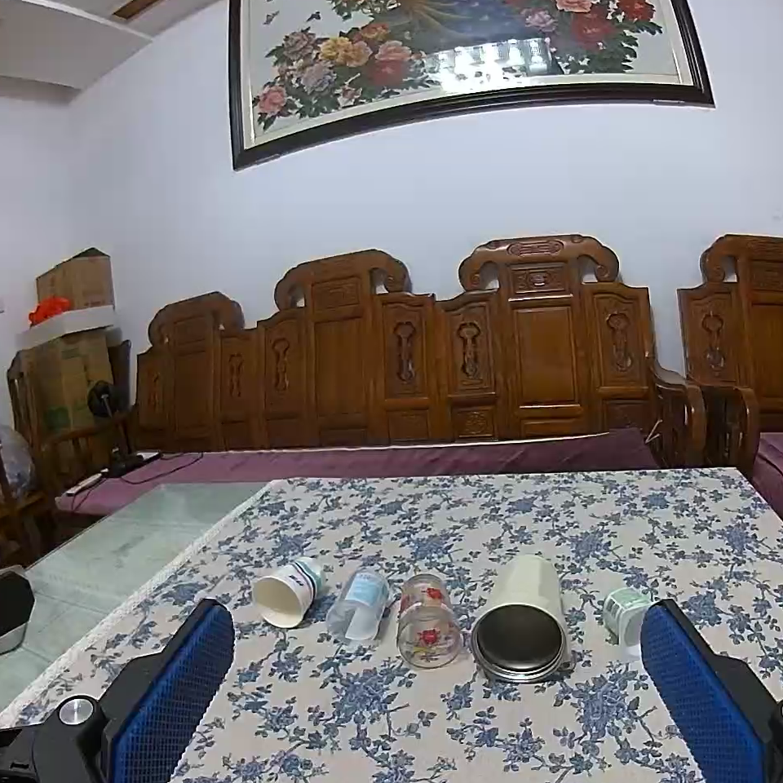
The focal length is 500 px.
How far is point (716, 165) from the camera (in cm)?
127.1
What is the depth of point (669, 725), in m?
0.362
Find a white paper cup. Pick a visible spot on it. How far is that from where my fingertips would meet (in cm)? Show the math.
Where the fingertips would meet: pixel (440, 604), depth ~ 12.9 cm
White paper cup: pixel (283, 594), depth ~ 56.6 cm
Forward = object depth - fingertip depth = 56.6 - 12.9 = 43.7 cm
Right of the fingertips ~ -18.3 cm
Down from the fingertips ~ 11.7 cm
Total distance = sqrt(forward**2 + right**2 + down**2) = sqrt(43.7**2 + (-18.3)**2 + 11.7**2) = 48.8 cm
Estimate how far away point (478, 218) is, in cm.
154.3
